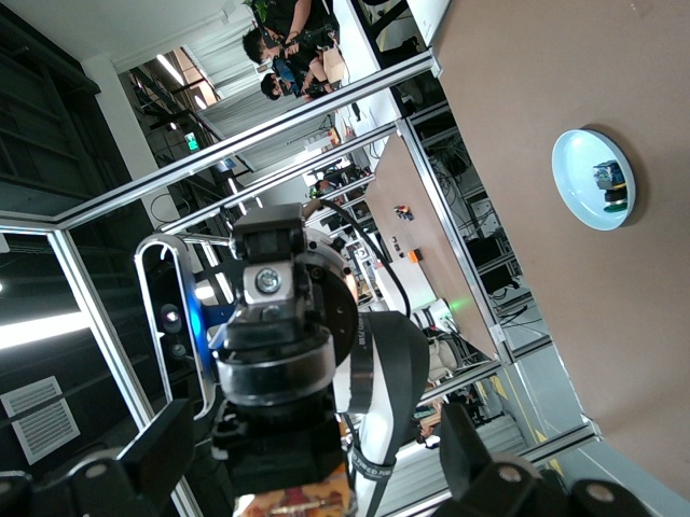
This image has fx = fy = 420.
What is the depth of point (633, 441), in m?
0.990
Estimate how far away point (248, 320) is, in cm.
15.6
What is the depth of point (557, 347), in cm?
118.8
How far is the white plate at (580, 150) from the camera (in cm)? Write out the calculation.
True size ≈ 18.0 cm
Edge pixels: (570, 131), (618, 226)
Apparent size = √((618 - 570)² + (226 - 131)²) = 106 px
Depth = focal length · true size / apparent size = 420 · 18.0 / 106 = 71.3 cm
